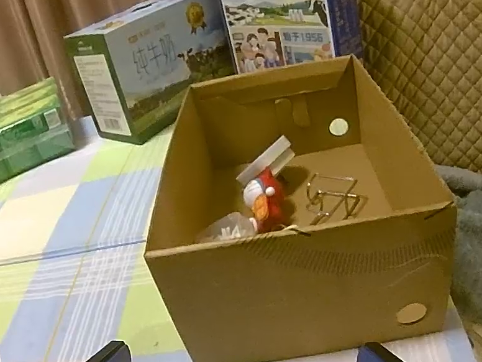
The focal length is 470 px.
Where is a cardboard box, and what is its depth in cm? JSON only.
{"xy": [295, 287], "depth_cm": 32.3}
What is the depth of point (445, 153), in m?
0.892
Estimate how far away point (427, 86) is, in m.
0.822
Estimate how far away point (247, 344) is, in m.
0.362
